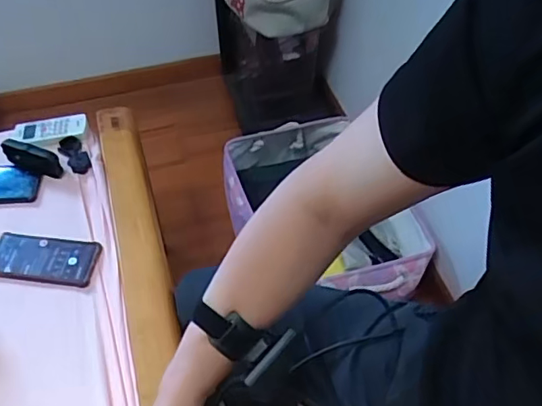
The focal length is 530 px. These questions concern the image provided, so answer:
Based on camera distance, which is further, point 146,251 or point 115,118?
point 115,118

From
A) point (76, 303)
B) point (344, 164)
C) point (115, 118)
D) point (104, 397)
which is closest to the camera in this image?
point (344, 164)

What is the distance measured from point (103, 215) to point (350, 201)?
519 mm

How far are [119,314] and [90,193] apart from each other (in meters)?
0.264

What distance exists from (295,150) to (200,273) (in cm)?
77.9

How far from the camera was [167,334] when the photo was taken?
70.6 centimetres

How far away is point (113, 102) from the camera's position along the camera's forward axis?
1.896 metres

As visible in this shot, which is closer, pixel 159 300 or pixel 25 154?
pixel 159 300

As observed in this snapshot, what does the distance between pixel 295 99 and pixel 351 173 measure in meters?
1.317

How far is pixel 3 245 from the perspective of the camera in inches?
32.00

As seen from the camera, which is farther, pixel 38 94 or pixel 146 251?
pixel 38 94

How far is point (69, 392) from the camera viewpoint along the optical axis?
2.222 ft

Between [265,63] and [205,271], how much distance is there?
3.058 ft

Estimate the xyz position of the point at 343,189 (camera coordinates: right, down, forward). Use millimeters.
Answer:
(59, -11, 441)

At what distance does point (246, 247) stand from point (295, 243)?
0.142 ft

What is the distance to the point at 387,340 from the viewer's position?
1.970 ft

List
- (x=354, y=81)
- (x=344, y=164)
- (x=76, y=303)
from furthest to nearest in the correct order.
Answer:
(x=354, y=81) > (x=76, y=303) > (x=344, y=164)

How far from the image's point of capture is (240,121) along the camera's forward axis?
5.665ft

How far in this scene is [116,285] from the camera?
0.750 metres

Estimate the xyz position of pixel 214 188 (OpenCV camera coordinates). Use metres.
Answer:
(-0.171, -0.043, 1.587)

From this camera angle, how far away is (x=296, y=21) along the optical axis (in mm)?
1395

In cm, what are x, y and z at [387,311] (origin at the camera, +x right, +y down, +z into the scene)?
(13.7, 12.9, 63.6)

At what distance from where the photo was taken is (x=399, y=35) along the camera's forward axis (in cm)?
167.1
